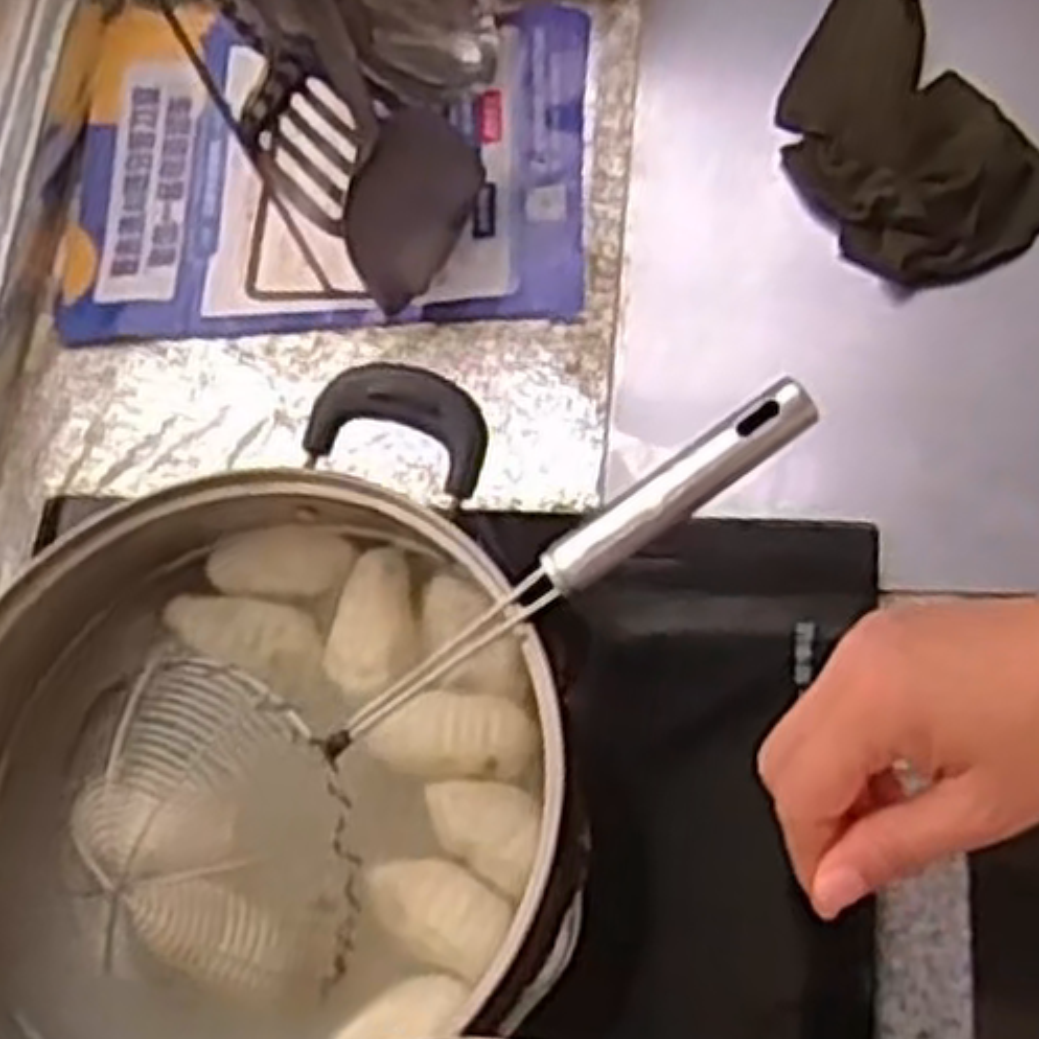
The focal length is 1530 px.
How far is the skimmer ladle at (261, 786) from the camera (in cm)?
55.2
